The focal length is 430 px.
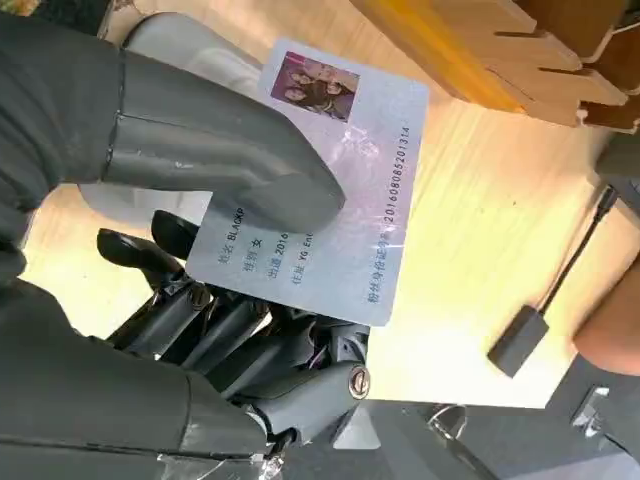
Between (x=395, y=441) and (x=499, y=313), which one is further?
(x=395, y=441)

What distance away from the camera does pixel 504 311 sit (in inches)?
16.62

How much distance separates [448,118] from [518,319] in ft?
0.818

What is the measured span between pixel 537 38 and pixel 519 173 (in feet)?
0.692

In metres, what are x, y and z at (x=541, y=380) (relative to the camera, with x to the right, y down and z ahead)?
(0.276, 0.175, 0.528)

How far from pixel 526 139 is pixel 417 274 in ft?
0.456

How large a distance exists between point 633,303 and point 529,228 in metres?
0.231

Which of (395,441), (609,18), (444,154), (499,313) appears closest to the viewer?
(609,18)

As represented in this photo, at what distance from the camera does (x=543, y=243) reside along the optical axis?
416 millimetres

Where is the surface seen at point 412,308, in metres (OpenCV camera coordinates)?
(0.073, 0.054, 0.341)

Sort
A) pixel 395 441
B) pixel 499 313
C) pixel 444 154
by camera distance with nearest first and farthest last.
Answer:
pixel 444 154, pixel 499 313, pixel 395 441

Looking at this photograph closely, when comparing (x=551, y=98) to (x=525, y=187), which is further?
(x=525, y=187)

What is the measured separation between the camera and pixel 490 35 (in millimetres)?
174

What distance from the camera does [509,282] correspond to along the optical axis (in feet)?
1.336

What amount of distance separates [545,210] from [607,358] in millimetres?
229

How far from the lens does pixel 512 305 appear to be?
426 mm

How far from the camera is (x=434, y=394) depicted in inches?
16.20

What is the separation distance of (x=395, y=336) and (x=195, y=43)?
256mm

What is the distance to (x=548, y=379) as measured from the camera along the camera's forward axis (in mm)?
537

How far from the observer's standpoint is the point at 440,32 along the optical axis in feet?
0.644

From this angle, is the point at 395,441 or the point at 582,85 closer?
the point at 582,85

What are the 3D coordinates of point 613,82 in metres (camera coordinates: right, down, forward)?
(0.119, -0.064, 0.171)

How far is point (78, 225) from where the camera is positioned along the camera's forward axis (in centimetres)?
18.6
